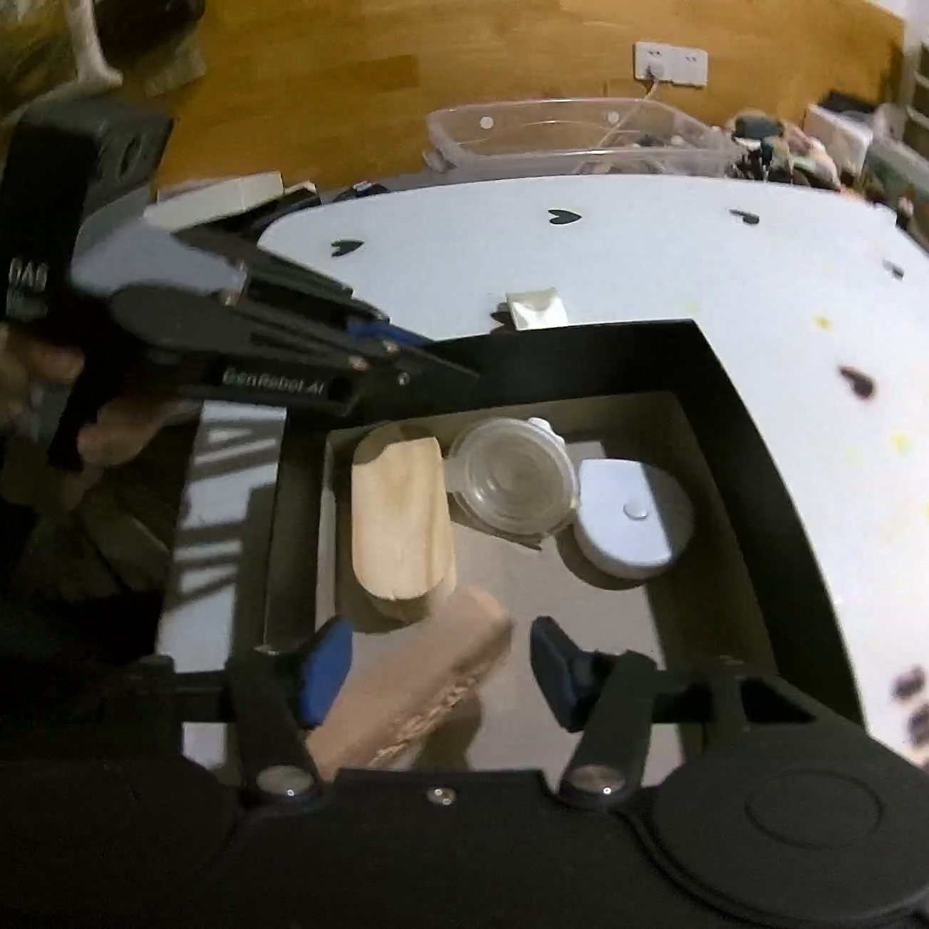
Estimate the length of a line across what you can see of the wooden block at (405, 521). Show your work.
Real size ≈ 4.0 cm
Edges: (352, 526), (449, 518)
Apparent size = √((449 - 352)² + (526 - 518)²) = 97 px
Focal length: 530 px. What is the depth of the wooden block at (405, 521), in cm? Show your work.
Depth = focal length · real size / apparent size = 530 · 4.0 / 97 = 21.9 cm
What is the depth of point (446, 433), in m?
0.240
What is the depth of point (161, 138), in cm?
13.5
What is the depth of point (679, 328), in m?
0.205
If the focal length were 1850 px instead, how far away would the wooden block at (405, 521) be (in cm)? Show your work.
Depth = focal length · real size / apparent size = 1850 · 4.0 / 97 = 76.3 cm
